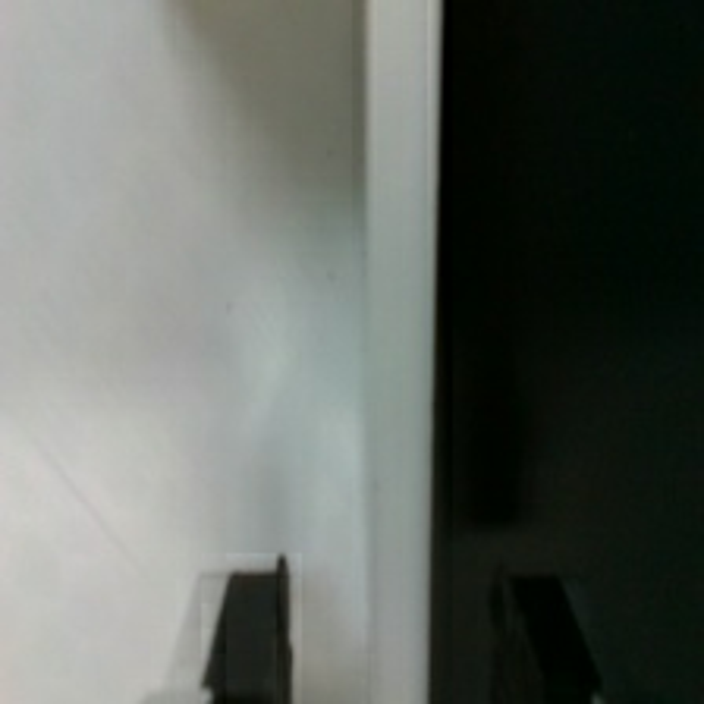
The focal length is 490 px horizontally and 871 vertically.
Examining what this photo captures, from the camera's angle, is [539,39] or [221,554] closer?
[539,39]

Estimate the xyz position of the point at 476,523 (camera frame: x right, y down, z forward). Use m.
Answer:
(0.020, 0.017, 0.084)

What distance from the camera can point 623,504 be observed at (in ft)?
0.275

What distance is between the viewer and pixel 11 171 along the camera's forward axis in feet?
0.253

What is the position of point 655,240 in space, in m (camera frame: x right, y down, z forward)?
(0.045, -0.009, 0.075)

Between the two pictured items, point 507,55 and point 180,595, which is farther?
point 180,595

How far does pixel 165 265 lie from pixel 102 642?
0.045 metres

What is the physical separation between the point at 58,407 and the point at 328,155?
53 mm

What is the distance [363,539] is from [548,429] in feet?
0.114

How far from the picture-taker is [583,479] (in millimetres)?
83

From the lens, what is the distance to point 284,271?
0.082 meters

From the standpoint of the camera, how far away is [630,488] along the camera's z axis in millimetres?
83

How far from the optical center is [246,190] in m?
0.079

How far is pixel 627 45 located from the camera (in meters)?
0.069

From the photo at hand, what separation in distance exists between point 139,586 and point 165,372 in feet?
0.083

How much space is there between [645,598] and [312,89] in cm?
7.5

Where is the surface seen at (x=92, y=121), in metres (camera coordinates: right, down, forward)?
(-0.040, -0.019, 0.076)

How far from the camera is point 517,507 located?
0.084 meters

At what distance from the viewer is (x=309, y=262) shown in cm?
8.2
